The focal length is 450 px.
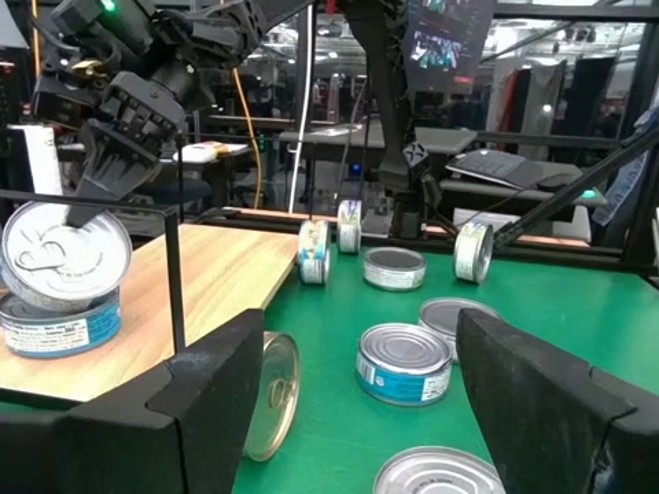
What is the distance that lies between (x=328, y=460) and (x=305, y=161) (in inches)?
35.56

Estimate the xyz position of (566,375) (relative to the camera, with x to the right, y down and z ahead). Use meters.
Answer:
(0.038, 0.021, 0.071)

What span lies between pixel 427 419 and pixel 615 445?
0.32 metres

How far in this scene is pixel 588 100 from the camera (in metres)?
2.88

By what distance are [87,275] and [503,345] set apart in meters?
0.29

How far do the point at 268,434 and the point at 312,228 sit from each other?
301mm

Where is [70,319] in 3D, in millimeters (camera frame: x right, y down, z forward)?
(-179, 50, 302)

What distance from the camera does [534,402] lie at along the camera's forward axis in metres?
0.07

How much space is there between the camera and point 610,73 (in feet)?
9.18

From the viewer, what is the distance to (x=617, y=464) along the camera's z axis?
0.185ft

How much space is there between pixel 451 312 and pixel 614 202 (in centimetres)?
75.5

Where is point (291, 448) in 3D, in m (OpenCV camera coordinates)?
(-0.027, 0.142, 0.311)

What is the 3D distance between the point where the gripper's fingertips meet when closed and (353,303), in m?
0.43

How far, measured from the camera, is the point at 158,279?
18.38 inches

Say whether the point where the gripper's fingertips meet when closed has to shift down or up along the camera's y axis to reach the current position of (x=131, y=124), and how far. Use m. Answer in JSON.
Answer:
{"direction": "up", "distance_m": 0.115}

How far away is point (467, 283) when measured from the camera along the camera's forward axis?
0.62 metres

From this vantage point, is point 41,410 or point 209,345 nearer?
point 209,345

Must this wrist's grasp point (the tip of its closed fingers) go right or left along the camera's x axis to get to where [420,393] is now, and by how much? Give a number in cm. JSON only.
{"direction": "right", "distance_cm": 6.5}

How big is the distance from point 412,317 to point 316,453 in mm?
241

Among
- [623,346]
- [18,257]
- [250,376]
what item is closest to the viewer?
[250,376]

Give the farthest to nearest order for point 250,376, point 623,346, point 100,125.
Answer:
point 623,346, point 100,125, point 250,376

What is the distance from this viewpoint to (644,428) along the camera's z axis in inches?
2.18

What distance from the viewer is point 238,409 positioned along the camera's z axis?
0.08 m

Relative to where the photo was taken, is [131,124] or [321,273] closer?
[131,124]

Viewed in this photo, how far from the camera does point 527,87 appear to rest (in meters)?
2.98

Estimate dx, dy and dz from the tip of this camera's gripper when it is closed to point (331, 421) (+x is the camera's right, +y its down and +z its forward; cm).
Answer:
(-0.7, 11.4, 22.8)

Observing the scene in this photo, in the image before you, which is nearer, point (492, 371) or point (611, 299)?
point (492, 371)
